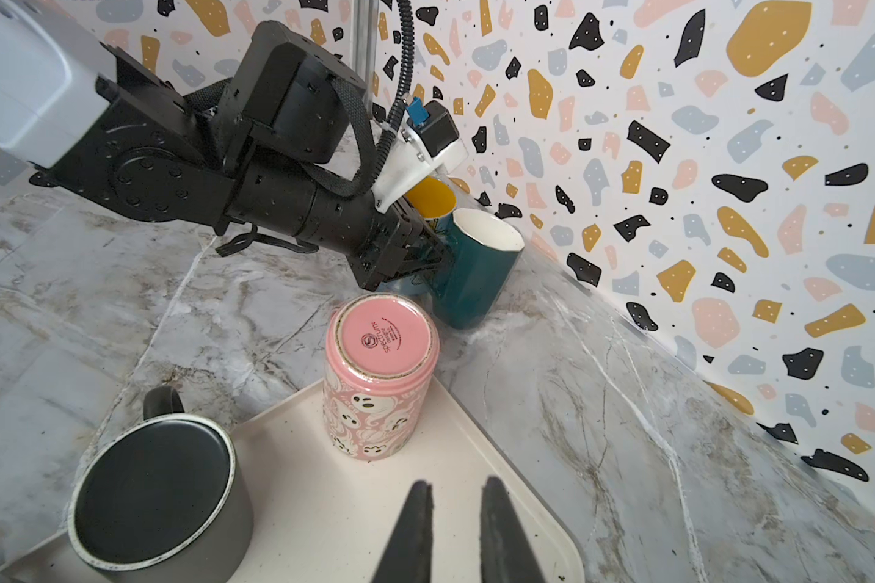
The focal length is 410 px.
In the camera image, with column numbers increasing rightward, does the black mug seen at (160, 506) have a larger or smaller column number than the gripper?
Answer:
smaller
If x runs from the photo's left edge rightward, is the black mug seen at (160, 506)'s x minus the pink patterned mug seen at (381, 378)'s x negative?
Answer:
yes
